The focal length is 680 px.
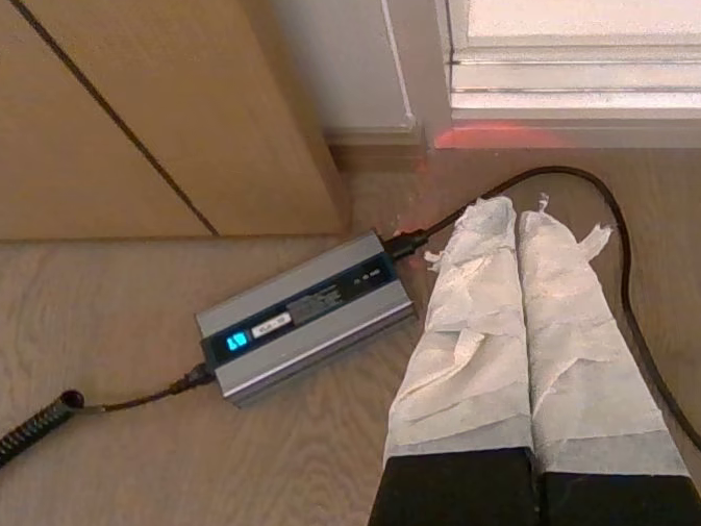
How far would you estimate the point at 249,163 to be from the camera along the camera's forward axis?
2.166ft

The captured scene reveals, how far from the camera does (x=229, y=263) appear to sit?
818mm

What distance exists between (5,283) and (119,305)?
154mm

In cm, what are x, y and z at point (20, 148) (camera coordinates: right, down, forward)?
(-30.2, -10.7, 67.3)

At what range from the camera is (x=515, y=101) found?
0.753 m

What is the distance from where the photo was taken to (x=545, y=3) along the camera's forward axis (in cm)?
78.6

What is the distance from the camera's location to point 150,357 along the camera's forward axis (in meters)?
0.792

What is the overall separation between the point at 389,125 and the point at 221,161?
21.0 cm

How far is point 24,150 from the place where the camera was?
676 millimetres

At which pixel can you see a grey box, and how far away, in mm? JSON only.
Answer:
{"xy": [308, 311], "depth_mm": 716}

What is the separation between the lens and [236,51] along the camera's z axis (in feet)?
1.703

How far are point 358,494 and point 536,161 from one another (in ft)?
1.379

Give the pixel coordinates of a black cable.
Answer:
(655, 378)

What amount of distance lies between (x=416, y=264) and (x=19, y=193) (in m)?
0.419

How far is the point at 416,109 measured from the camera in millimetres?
756

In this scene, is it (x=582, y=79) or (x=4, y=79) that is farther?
(x=582, y=79)

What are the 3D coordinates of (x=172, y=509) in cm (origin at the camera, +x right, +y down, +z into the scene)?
(-17.6, 24.9, 71.8)
